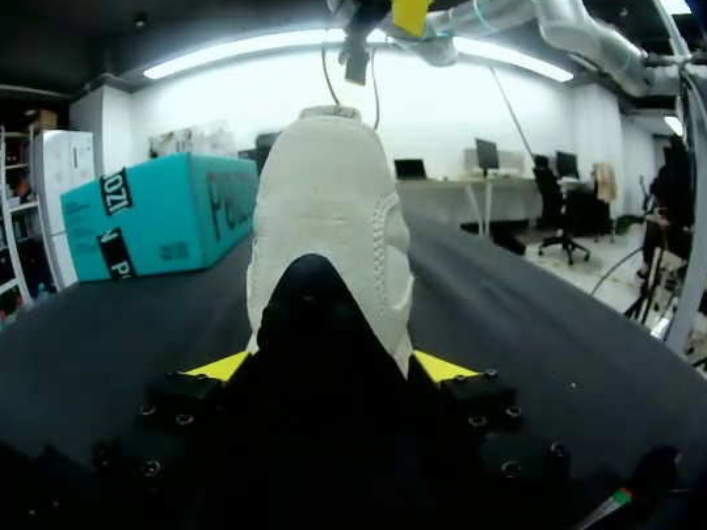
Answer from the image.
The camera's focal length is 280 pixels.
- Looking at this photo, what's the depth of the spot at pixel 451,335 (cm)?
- Looks like 16.9 cm.
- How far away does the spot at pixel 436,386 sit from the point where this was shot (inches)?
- That's 3.1 in.
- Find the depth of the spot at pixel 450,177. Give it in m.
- Depth: 2.897 m.
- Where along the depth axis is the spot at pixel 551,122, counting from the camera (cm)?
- I'd say 305.6 cm.
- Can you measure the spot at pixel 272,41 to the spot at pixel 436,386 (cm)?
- Around 330.7 cm, point to point.
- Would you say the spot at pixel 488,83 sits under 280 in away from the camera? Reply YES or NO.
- YES.
